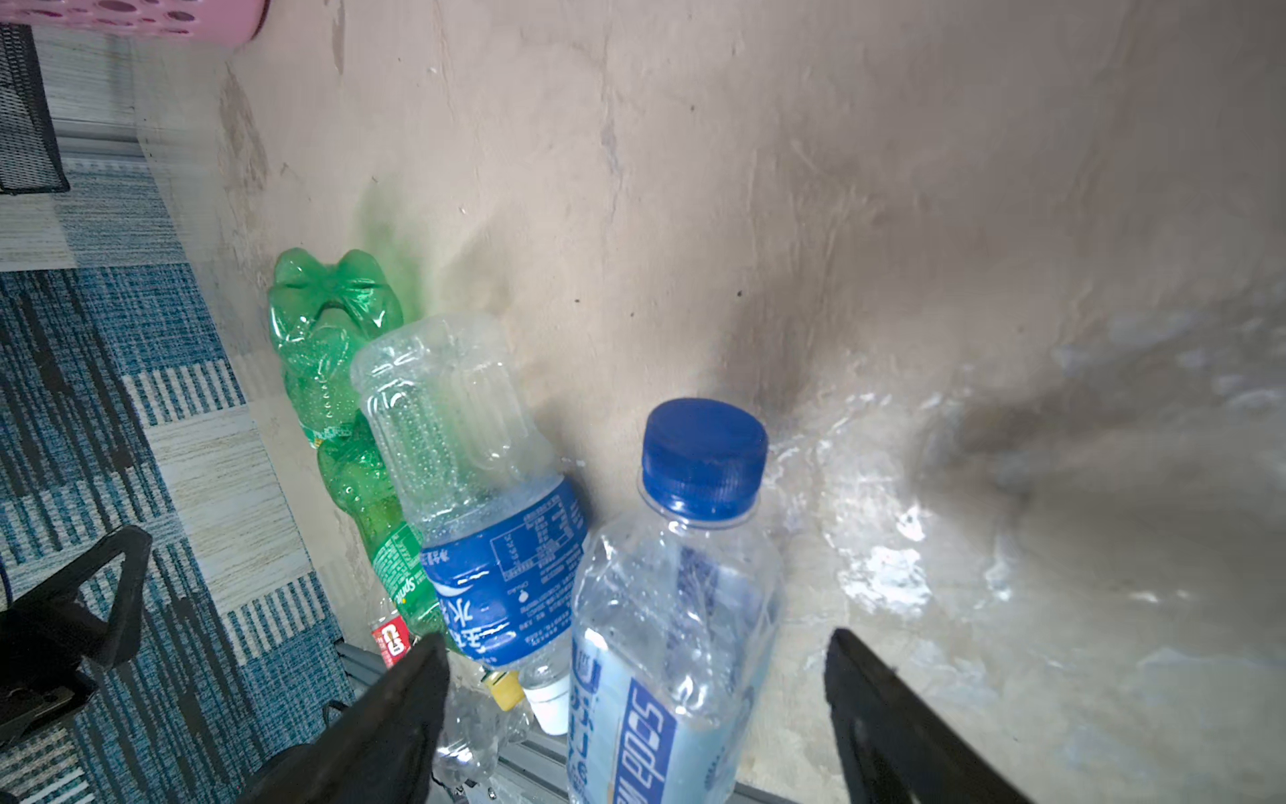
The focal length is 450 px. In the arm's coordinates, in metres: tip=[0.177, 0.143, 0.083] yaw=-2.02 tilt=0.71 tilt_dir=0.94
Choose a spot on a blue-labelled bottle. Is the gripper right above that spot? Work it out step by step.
Blue-labelled bottle: at (676, 601)
Spot straight below the gripper: (699, 581)
Error right in the picture ≈ -0.004 m
Error up in the picture ≈ -0.005 m
Picture right, in the arm's axes = (cos(yaw), sin(yaw)) = (cos(-2.02), sin(-2.02)) = (-0.434, -0.901)
Picture up, in the arm's axes = (-sin(yaw), cos(yaw)) = (0.901, -0.434)
Move = error right × picture right + error up × picture up = -0.004 × (-0.434, -0.901) + (-0.005) × (0.901, -0.434) = (-0.003, 0.006) m
Goal = tip + move = (0.177, 0.143) + (-0.003, 0.006) = (0.174, 0.149) m
Length of the move = √((-0.003)² + 0.006²) = 0.007 m
Lined up (within 0.02 m)? 0.007 < 0.02, so yes
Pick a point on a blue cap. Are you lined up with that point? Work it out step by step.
Blue cap: at (703, 439)
Spot straight below the gripper: (699, 581)
Error right in the picture ≈ -0.005 m
Error up in the picture ≈ 0.033 m
Picture right, in the arm's axes = (cos(yaw), sin(yaw)) = (cos(-2.02), sin(-2.02)) = (-0.434, -0.901)
Picture up, in the arm's axes = (-sin(yaw), cos(yaw)) = (0.901, -0.434)
Move = error right × picture right + error up × picture up = -0.005 × (-0.434, -0.901) + 0.033 × (0.901, -0.434) = (0.032, -0.010) m
Goal = tip + move = (0.177, 0.143) + (0.032, -0.010) = (0.209, 0.133) m
Length of the move = √(0.032² + (-0.010)²) = 0.034 m
Lined up (within 0.02 m)? 0.034 ≥ 0.02, so no
